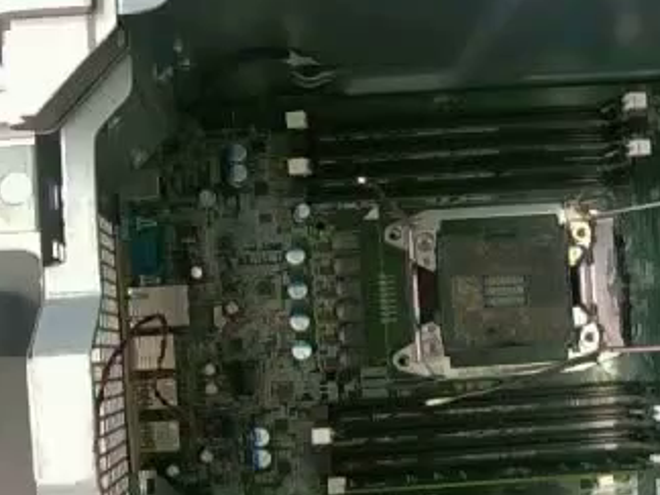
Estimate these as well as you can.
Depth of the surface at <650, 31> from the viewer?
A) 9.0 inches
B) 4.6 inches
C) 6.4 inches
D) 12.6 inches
D
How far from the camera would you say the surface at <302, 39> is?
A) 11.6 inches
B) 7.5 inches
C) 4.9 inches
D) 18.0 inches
A
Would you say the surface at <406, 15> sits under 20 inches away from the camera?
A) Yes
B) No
A
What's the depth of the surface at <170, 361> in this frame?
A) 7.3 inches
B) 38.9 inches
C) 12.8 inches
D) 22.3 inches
C
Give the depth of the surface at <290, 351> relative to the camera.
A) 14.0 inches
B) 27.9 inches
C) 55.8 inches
A
